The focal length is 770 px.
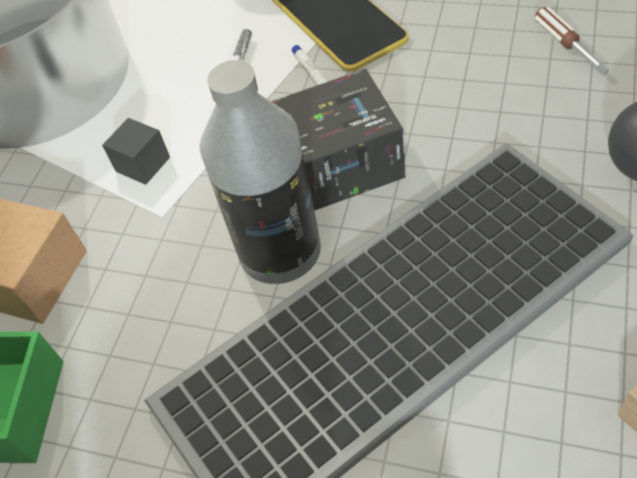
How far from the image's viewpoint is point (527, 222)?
1.936 feet

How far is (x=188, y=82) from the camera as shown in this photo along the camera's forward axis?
75.6cm

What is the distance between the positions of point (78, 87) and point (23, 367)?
292 mm

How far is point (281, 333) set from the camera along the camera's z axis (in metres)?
0.559

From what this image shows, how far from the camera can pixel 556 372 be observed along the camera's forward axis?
0.534m

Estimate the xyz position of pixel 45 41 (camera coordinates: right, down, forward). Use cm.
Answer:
(-23.5, -17.0, 65.8)

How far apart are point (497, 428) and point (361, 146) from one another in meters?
0.234

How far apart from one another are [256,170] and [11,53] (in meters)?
0.288

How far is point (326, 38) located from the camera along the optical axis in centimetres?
75.6

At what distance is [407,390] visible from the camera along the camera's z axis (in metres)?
0.522

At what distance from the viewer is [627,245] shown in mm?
584

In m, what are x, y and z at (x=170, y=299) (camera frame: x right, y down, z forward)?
(-0.118, 0.048, 0.609)

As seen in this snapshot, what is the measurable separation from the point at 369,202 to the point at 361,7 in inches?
9.68

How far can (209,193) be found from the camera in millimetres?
669

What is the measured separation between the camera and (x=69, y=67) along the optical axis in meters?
0.690

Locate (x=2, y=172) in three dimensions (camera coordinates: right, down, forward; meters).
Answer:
(-0.297, -0.063, 0.716)

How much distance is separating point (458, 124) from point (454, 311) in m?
0.201

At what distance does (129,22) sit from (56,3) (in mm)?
81
